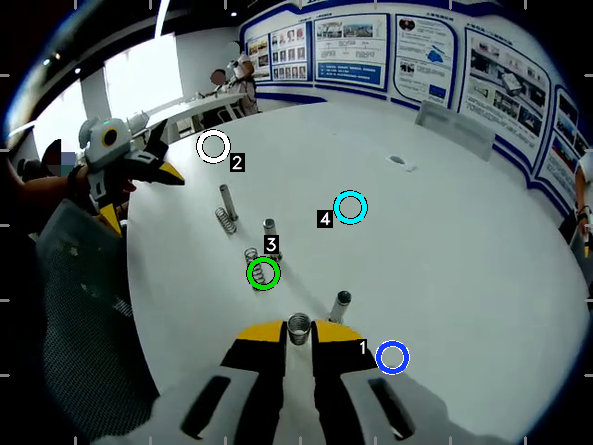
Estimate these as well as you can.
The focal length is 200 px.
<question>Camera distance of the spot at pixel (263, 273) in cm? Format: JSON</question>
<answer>{"result_cm": 21.8}</answer>
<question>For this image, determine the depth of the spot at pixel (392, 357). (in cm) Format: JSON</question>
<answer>{"result_cm": 14.5}</answer>
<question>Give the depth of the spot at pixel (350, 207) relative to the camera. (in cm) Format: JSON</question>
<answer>{"result_cm": 29.5}</answer>
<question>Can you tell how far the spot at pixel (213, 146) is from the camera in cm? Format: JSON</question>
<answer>{"result_cm": 51.2}</answer>
